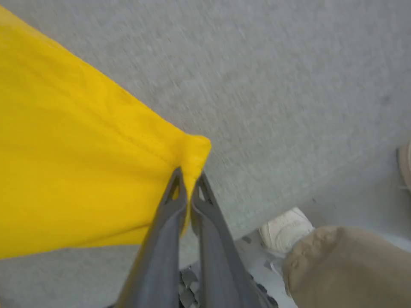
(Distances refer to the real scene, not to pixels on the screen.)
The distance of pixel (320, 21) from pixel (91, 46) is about 5.4 inches.
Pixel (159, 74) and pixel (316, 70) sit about 3.9 inches from each other.
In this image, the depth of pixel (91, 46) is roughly 4.5 inches.
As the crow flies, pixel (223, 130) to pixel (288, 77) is 2.1 inches.
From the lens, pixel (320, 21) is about 5.3 inches away.
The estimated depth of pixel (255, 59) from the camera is 5.2 inches.
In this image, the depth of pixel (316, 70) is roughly 5.5 inches.
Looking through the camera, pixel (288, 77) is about 5.4 inches away.
